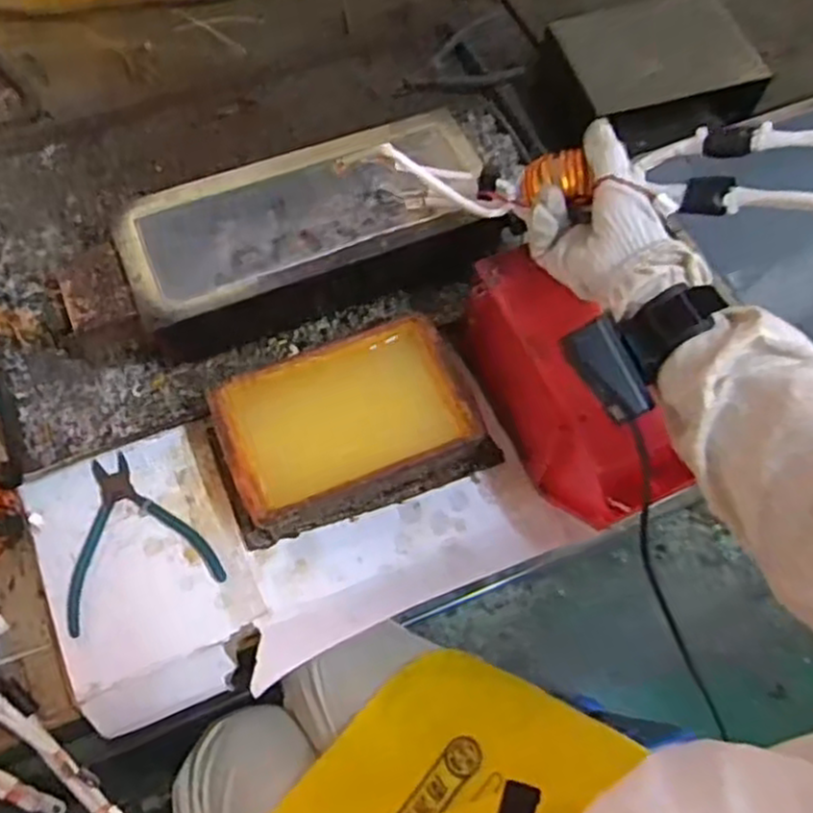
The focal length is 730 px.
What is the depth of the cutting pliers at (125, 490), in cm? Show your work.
Edge pixels: (122, 453), (73, 638)
Physical span across the view ≈ 15.9 cm
Apparent span = sqrt((122 - 73)^2 + (638 - 453)^2) = 191 px
Distance from the camera = focal length * physical span / apparent span = 730 * 15.9 / 191 = 60.8 cm
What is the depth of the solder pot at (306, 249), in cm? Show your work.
Edge pixels: (127, 280), (482, 162)
Physical span across the view ≈ 36.1 cm
Apparent span = sqrt((482 - 127)^2 + (280 - 162)^2) = 374 px
Distance from the camera = focal length * physical span / apparent span = 730 * 36.1 / 374 = 70.5 cm
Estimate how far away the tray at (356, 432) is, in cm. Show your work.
Edge pixels: (220, 472), (467, 383)
Physical span across the view ≈ 22.5 cm
Apparent span = sqrt((467 - 220)^2 + (472 - 383)^2) = 263 px
Distance from the camera = focal length * physical span / apparent span = 730 * 22.5 / 263 = 62.5 cm
